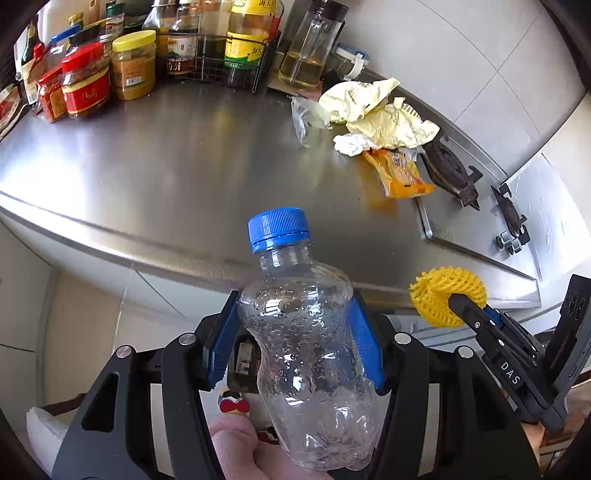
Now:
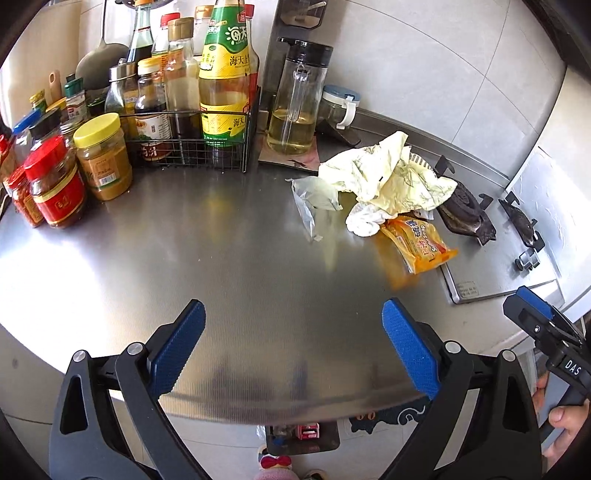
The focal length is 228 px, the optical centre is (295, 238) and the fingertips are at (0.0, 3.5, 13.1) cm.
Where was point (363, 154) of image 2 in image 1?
[356, 86]
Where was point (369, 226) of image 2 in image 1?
[353, 147]
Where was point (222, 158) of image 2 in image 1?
[236, 78]
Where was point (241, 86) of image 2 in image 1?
[264, 24]
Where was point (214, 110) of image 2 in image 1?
[238, 37]
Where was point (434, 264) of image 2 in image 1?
[409, 192]
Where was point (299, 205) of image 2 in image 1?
[295, 118]
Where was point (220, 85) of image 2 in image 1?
[247, 21]
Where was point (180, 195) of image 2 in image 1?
[193, 104]
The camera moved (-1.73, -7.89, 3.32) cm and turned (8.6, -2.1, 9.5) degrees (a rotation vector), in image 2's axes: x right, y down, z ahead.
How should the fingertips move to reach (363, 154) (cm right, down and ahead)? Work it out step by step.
Same point in image 1: (356, 86)
Lens distortion: too large to triangulate
Depth ≈ 23.8 cm
Right of the camera ≈ 7.7 cm
Down from the camera ≈ -9.5 cm
Offset = (right, down, depth) - fingertips = (7.7, -9.5, 23.8) - (0.0, 3.5, 13.1) = (7.7, -13.0, 10.7) cm
Would the fingertips close on that exact spot? no
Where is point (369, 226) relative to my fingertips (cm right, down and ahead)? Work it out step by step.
Same point in image 1: (353, 147)
Lens distortion: too large to triangulate
Depth ≈ 27.7 cm
Right of the camera ≈ 9.3 cm
Down from the camera ≈ -1.5 cm
Offset = (right, down, depth) - fingertips = (9.3, -1.5, 27.7) - (0.0, 3.5, 13.1) = (9.3, -5.0, 14.6) cm
Would the fingertips close on that exact spot? no
